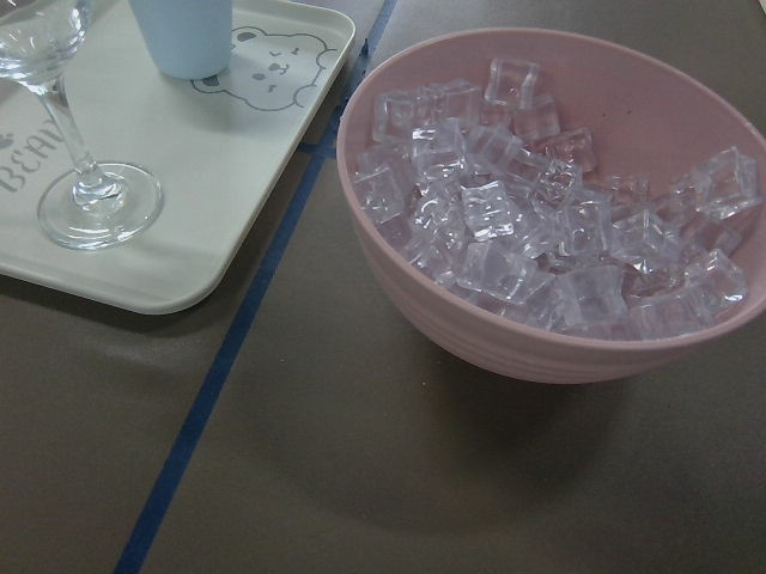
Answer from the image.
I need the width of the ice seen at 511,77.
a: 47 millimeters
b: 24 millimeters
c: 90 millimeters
b
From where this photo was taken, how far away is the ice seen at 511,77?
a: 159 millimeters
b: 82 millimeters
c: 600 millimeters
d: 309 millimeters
d
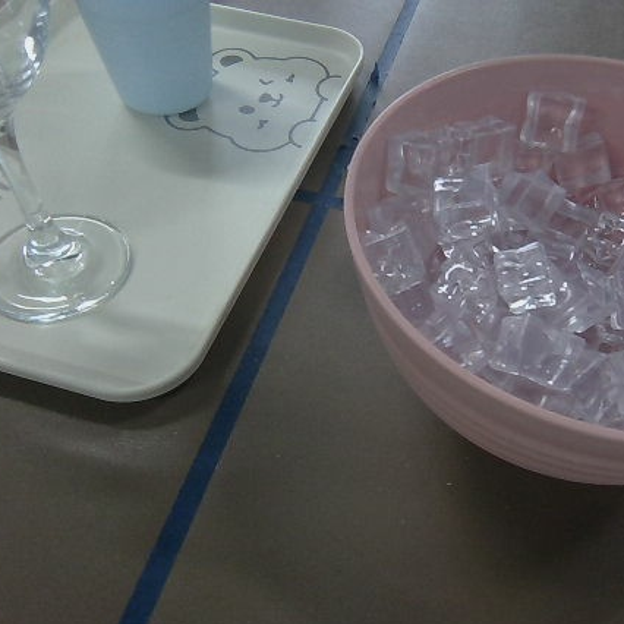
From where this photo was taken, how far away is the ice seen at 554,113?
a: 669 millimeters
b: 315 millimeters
b
